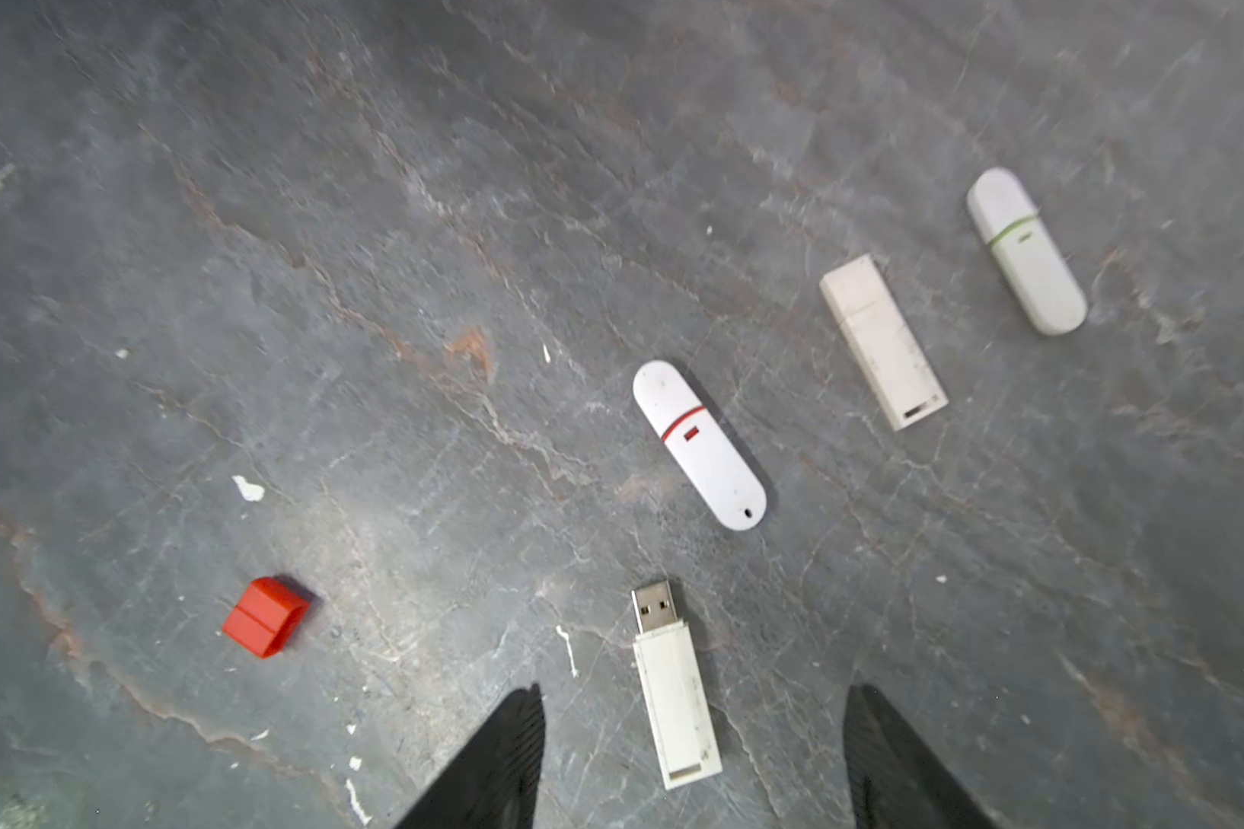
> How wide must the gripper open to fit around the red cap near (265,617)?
0.018 metres
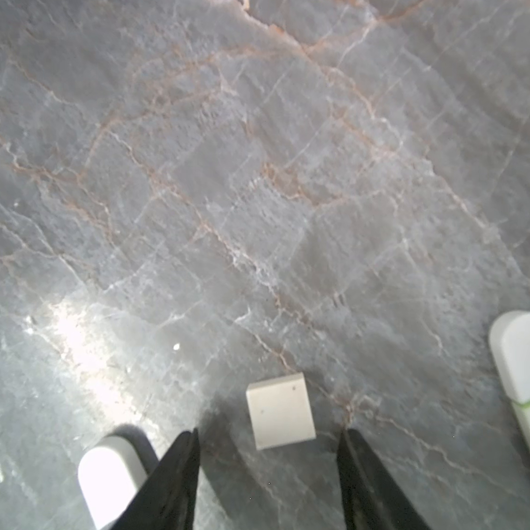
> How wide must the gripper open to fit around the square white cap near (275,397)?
0.018 metres
